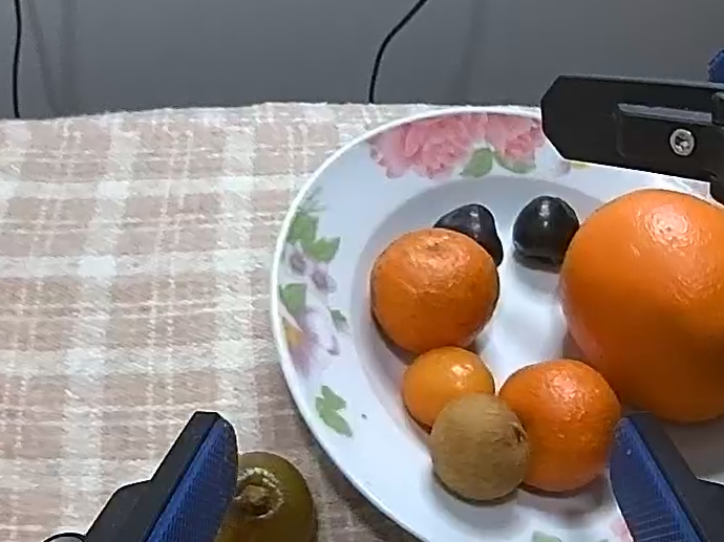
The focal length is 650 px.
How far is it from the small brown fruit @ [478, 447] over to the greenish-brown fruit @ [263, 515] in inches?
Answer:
roughly 2.1 in
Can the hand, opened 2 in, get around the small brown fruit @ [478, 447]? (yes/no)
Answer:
yes
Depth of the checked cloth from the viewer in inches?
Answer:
roughly 8.3 in
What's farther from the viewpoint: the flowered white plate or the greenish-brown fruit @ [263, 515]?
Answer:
the flowered white plate
